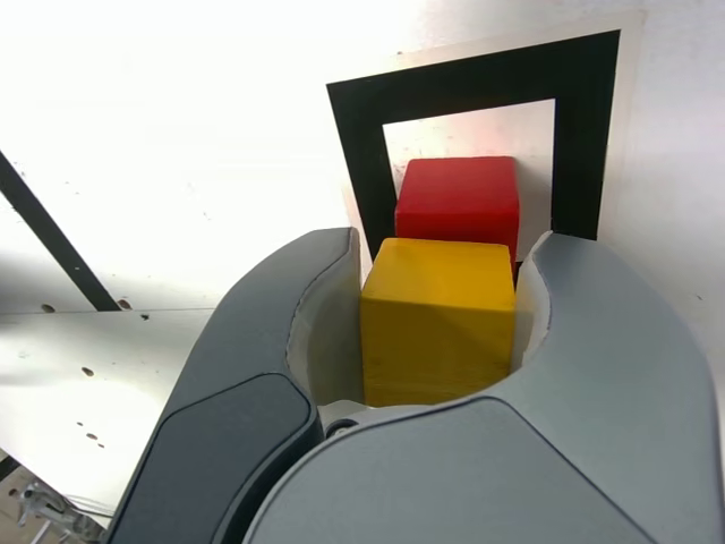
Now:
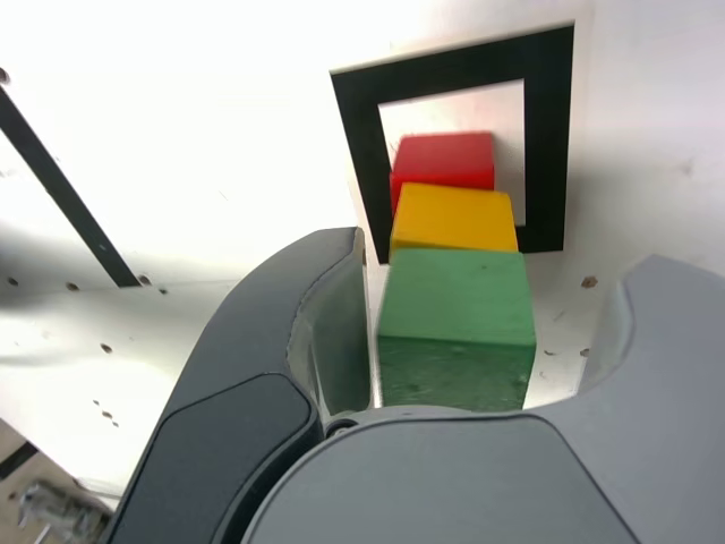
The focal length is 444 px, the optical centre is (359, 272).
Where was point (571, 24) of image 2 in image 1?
[616, 30]
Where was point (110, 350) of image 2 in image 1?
[92, 373]
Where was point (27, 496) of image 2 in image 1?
[27, 493]
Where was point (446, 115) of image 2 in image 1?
[462, 135]
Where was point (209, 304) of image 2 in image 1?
[192, 331]
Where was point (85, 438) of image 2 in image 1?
[70, 457]
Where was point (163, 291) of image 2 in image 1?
[145, 317]
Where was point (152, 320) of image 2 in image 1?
[134, 344]
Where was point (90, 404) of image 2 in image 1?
[73, 425]
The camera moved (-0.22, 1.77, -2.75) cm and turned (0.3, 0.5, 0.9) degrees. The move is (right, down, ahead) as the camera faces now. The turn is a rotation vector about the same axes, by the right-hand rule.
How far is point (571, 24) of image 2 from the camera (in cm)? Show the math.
Same point in image 1: (616, 30)
Lens distortion: small
With the camera's turn undone = (616, 30) rotated by (-0.3, -0.5, -0.9) degrees = (606, 30)
Shift in x = 606 - 571 = 35 px
Pixels from centre = 606 - 359 = 247 px
Depth = (focal length · move right - pixels from centre · move ahead) / shift = (444 · (-0.22) - 247 · (-2.75)) / 35 = (-97.68 - (-679.25)) / 35 = 581.57 / 35 = 16.6 cm
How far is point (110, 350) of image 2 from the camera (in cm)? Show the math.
Same point in image 1: (92, 373)
Lens distortion: small
With the camera's turn undone = (92, 373) rotated by (-0.3, -0.5, -0.9) degrees = (88, 380)
Shift in y = 380 - 350 = 30 px
Pixels from centre = 380 - 272 = 108 px
Depth = (focal length · move down - pixels from centre · move ahead) / shift = (444 · 1.77 - 108 · (-2.75)) / 30 = (785.88 - (-297)) / 30 = 1082.88 / 30 = 36.1 cm
